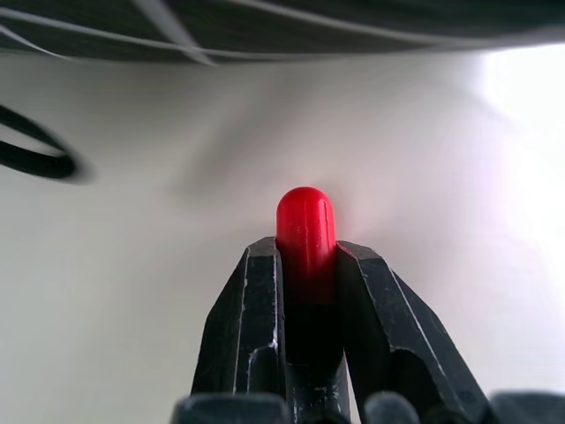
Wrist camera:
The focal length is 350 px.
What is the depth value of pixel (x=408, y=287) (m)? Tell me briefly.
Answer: That's 0.071 m.
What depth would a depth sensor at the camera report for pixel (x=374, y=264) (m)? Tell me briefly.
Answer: The camera is 0.077 m from pixel (x=374, y=264).
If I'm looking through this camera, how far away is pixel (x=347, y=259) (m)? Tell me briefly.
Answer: Maybe 0.084 m.
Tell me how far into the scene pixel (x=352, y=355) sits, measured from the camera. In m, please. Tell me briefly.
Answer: I'd estimate 0.075 m.
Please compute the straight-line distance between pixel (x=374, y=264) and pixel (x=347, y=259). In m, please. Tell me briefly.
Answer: Somewhere around 0.008 m.
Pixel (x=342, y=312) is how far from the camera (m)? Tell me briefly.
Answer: Pixel (x=342, y=312) sits about 0.082 m away.
